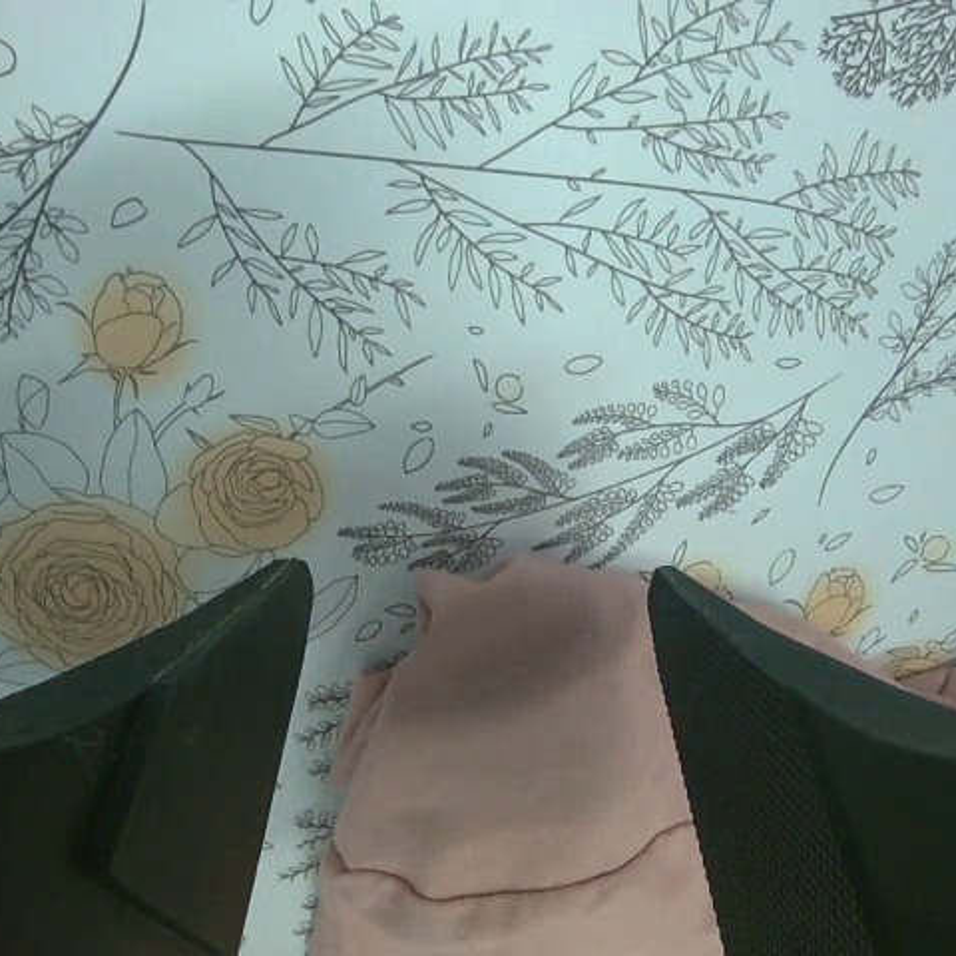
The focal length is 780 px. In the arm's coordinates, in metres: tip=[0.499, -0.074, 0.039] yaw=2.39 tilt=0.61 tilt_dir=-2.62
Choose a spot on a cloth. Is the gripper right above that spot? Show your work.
Cloth: at (516, 821)
Where the gripper would land: (453, 536)
Offset right in the image ≈ 0.009 m
Offset up in the image ≈ -0.058 m
Image right, in the arm's axes = (cos(yaw), sin(yaw)) = (cos(2.39), sin(2.39)) = (-0.731, 0.683)
Image up, in the arm's axes = (-sin(yaw), cos(yaw)) = (-0.683, -0.731)
Move = offset right * image right + offset up * image up = 0.009 * (-0.731, 0.683) + (-0.058) * (-0.683, -0.731) = (0.033, 0.049) m
Target = tip + move = (0.499, -0.074) + (0.033, 0.049) = (0.532, -0.025) m
Distance to move = sqrt(0.033^2 + 0.049^2) = 0.059 m
Lined up (within 0.02 m)? 0.059 >= 0.02, so no
